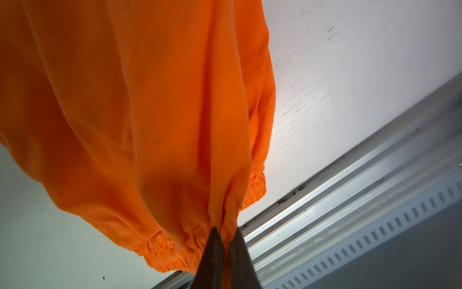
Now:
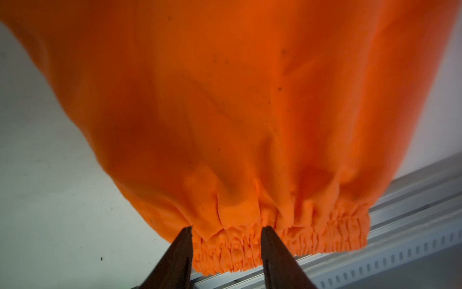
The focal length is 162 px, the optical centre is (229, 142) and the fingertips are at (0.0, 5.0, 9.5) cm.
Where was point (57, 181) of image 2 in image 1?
[57, 223]
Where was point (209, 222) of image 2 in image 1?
[149, 225]
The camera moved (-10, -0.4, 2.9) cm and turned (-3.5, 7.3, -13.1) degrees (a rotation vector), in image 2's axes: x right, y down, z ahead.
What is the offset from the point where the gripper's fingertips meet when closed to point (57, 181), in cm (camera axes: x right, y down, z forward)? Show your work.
Same point in image 1: (57, 223)
Lens distortion: small
With the camera's turn undone = (57, 223) rotated by (3.5, -7.3, 13.1) degrees = (-5, 175)
Disparity in x = -5 - 57 = -62 px
Pixels from centre = -5 - 229 = -234 px
Depth = (focal length * move right - pixels from centre * move ahead) / disparity = (162 * (-10) - (-234) * 2.9) / (-62) = (-1620 - (-678.6)) / (-62) = -941.4 / (-62) = 15.2 cm
Right of the camera ~ -16.2 cm
Down from the camera ~ 3.5 cm
Offset = (right, down, depth) - fingertips = (-16.2, 3.5, 15.2) - (0.0, 5.0, 9.5) = (-16.2, -1.5, 5.7) cm
Is that point where the fingertips would close? no
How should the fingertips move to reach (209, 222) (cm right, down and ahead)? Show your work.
Same point in image 1: (149, 225)
Lens distortion: small
With the camera's turn undone = (149, 225) rotated by (3.5, -7.3, 13.1) degrees = (107, 196)
Disparity in x = 107 - 209 = -102 px
Pixels from centre = 107 - 229 = -122 px
Depth = (focal length * move right - pixels from centre * move ahead) / disparity = (162 * (-10) - (-122) * 2.9) / (-102) = (-1620 - (-353.8)) / (-102) = -1266.2 / (-102) = 12.4 cm
Right of the camera ~ -1.5 cm
Down from the camera ~ 5.8 cm
Offset = (right, down, depth) - fingertips = (-1.5, 5.8, 12.4) - (0.0, 5.0, 9.5) = (-1.5, 0.8, 2.9) cm
Is that point where the fingertips would close? no
